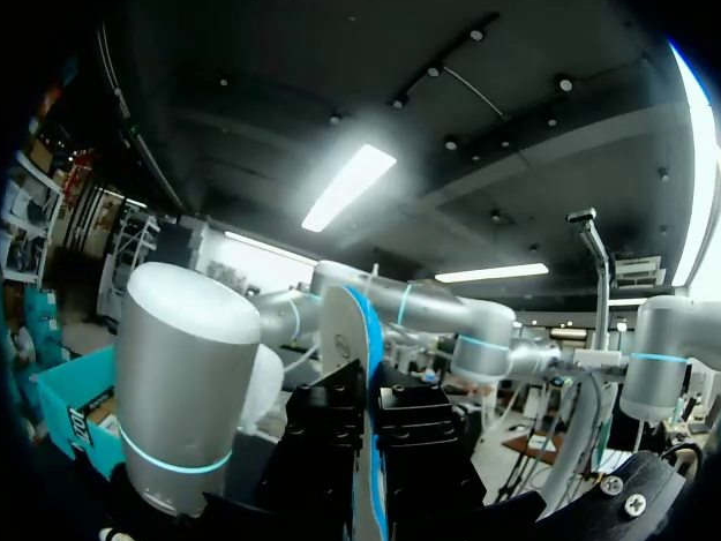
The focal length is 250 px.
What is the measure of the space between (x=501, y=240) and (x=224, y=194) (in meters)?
4.898

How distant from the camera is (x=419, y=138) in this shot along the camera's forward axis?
84.55 inches

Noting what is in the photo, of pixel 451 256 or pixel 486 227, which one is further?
pixel 451 256

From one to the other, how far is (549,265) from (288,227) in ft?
16.755

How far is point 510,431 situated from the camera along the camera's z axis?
238.7cm

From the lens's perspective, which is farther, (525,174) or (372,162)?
(525,174)

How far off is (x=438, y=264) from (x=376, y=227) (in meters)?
1.729

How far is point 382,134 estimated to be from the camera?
7.255ft

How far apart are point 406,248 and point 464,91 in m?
3.136

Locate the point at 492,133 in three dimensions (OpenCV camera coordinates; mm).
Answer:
(1217, -1301, 1777)

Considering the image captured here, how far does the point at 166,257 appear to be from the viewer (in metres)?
1.356

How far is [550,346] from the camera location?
22.16 inches

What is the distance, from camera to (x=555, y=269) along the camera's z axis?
3527 mm

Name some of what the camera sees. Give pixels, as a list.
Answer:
- insole [348,329]

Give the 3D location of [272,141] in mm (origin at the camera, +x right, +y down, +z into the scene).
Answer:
(-1077, -1580, 2543)

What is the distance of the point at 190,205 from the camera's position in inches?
165.40

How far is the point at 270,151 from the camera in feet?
8.934

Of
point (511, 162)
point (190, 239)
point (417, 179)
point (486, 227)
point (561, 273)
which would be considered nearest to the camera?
point (190, 239)
